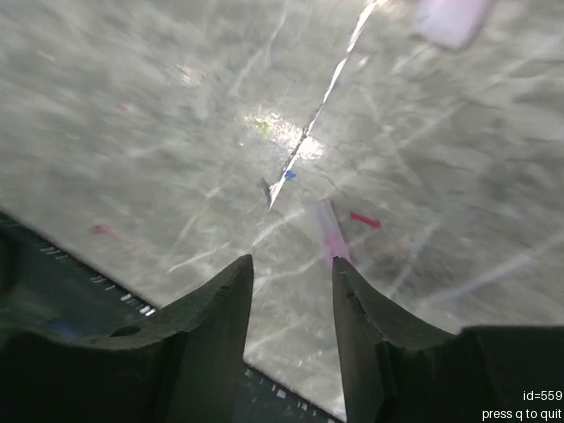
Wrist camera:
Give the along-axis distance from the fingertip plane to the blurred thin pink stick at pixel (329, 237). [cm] 3.7 cm
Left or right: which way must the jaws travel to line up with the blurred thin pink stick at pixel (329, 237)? right
